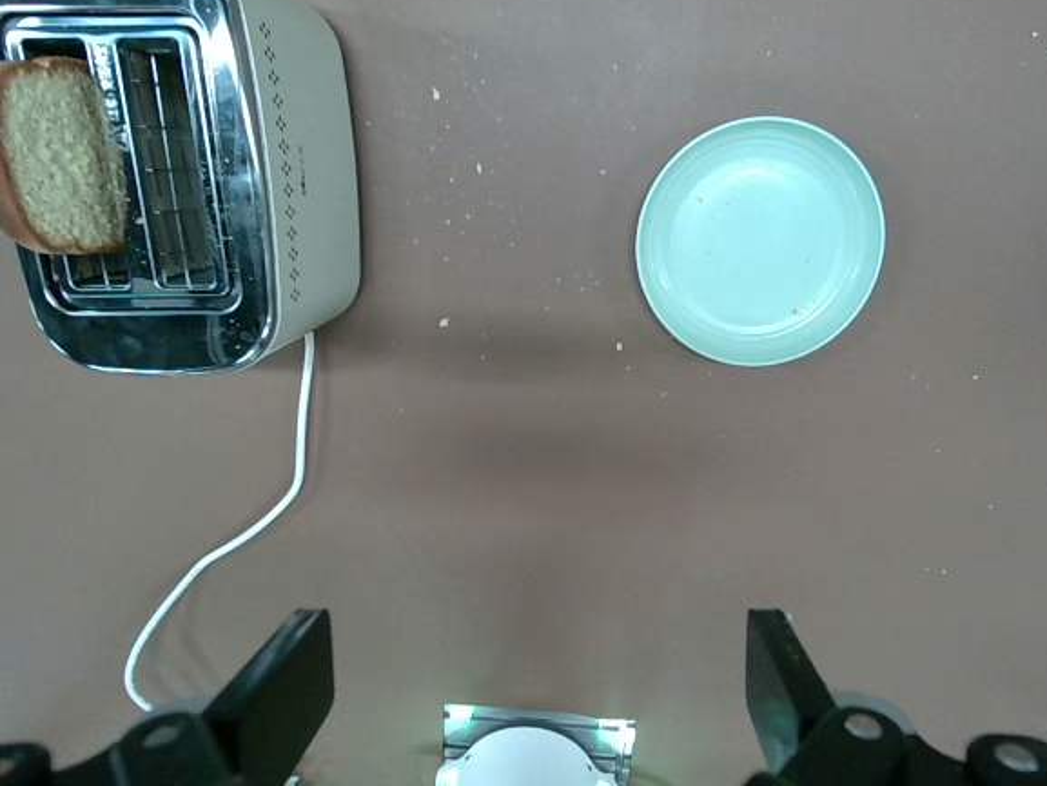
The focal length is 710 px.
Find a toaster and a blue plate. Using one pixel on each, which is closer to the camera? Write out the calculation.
Toaster: at (220, 77), depth ≈ 38.4 cm
Blue plate: at (759, 227), depth ≈ 57.1 cm
Depths: 38.4 < 57.1
Closer: toaster
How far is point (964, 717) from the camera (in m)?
0.701
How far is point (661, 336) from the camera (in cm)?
60.2
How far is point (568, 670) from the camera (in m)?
0.694
